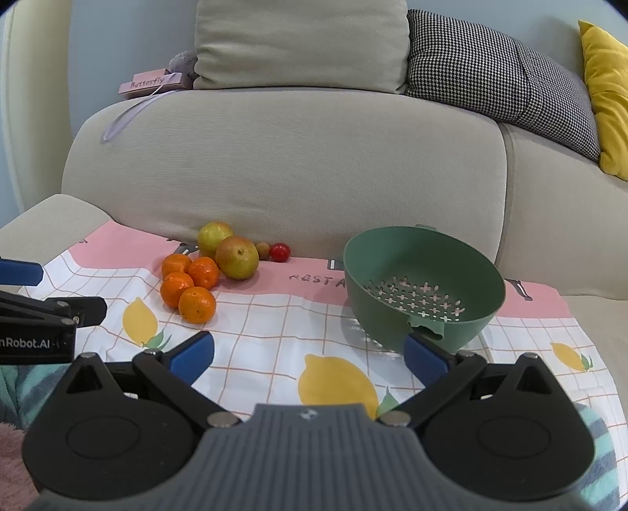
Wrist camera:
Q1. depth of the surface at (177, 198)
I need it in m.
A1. About 0.460 metres

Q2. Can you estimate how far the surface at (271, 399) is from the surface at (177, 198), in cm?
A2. About 37.7 centimetres

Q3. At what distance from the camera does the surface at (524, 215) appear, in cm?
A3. About 41.1 centimetres

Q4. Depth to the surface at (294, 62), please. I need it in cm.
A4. About 41.5 centimetres

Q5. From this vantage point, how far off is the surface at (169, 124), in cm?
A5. About 43.9 centimetres

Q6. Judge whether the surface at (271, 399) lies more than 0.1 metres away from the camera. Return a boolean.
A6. True

